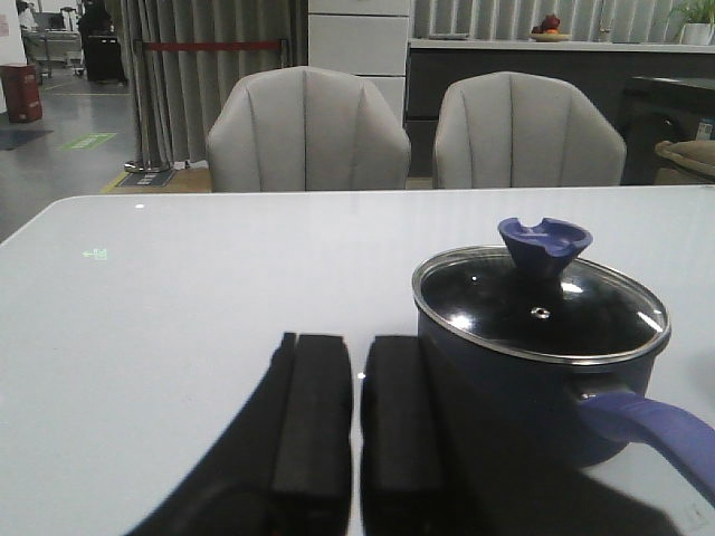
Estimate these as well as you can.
### Is the surface at [218, 292] farther from the camera than the surface at [534, 340]? Yes or no?
yes

### distance camera the pot at [526, 392]
Roughly is fine.
Approximately 0.33 m.

